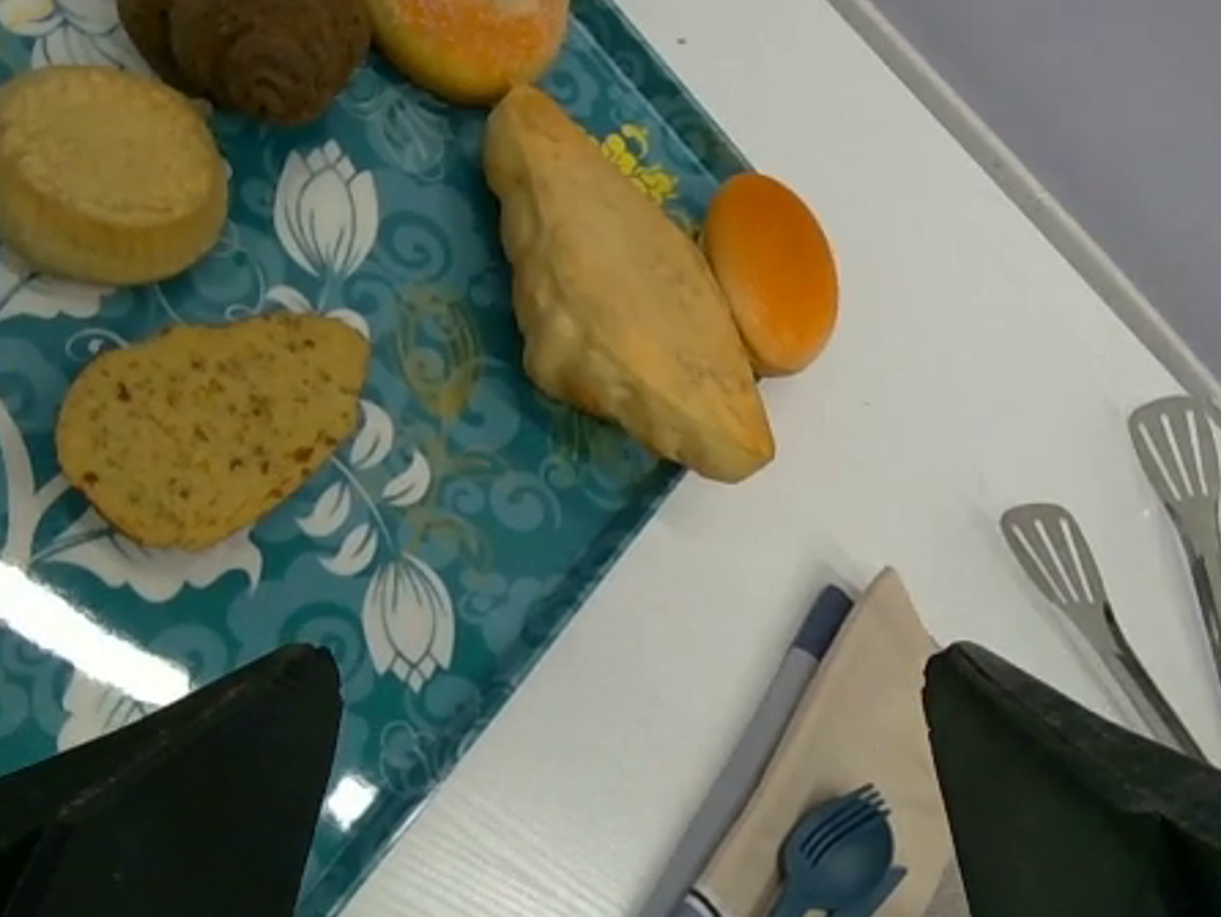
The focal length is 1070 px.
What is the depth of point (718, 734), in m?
0.404
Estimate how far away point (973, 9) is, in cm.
52.5
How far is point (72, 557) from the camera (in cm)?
30.3
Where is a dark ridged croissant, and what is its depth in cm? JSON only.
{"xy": [242, 6], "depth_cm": 29.4}
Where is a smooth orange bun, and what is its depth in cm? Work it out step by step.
Pixel: (765, 244)
Opposite edges: (737, 179), (814, 360)
Size in the image = √((814 − 737)² + (360 − 179)²) = 197 px
Physical size ≈ 7.6 cm
Depth = focal length × physical size ÷ size in the image = 1070 × 7.6 ÷ 197 = 41.3 cm
